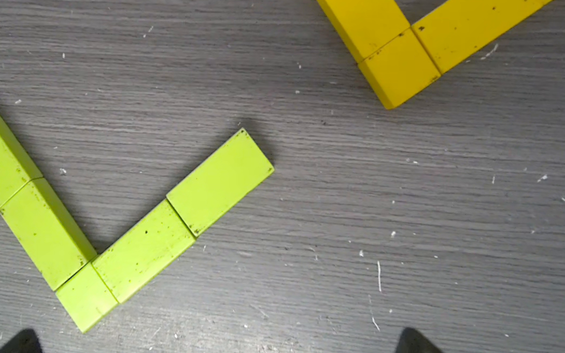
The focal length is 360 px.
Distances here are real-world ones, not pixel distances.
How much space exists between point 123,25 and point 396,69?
0.167 meters

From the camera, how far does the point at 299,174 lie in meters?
0.225

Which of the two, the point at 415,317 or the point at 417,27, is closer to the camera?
the point at 417,27

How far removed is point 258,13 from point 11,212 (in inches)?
7.58

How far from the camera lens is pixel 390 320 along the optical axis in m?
0.235

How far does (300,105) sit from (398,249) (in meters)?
0.098

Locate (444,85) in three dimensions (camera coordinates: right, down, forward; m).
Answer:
(0.091, -0.051, 0.223)

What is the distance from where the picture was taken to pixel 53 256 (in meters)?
0.209

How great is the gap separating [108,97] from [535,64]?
253 mm

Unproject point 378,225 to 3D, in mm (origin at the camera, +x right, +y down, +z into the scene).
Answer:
(54, 26, 229)

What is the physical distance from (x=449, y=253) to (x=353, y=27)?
13.3 cm

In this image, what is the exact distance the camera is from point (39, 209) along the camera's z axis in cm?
20.6

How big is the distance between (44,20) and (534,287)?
0.333 m

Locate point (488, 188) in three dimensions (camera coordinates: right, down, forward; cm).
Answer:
(11.5, 0.5, 22.9)

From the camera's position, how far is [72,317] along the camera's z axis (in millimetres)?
213

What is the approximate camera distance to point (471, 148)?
0.743ft

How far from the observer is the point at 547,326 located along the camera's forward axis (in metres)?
0.237

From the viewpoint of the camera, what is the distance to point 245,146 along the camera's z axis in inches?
8.17

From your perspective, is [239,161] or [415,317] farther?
[415,317]

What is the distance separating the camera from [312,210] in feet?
0.746
